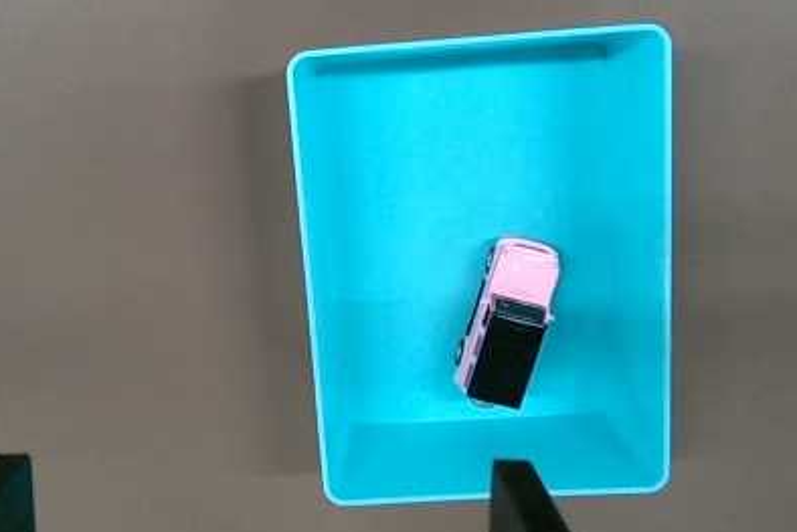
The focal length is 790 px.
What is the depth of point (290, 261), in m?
0.622
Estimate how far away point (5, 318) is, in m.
0.643
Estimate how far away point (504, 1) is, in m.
0.576
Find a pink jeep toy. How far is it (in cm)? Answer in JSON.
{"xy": [498, 350], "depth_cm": 57.0}
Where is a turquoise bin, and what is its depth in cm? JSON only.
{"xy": [444, 148], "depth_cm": 59.8}
